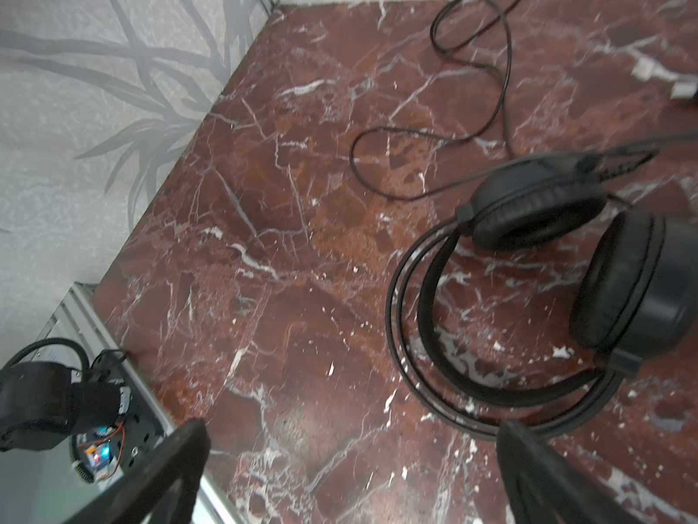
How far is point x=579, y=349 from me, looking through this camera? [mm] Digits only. 257
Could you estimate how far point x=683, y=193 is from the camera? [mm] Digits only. 264
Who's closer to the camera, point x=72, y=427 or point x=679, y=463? point x=679, y=463
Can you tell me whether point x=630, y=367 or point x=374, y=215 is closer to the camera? point x=630, y=367
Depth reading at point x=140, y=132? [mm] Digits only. 612
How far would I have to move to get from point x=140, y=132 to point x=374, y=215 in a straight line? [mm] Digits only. 555
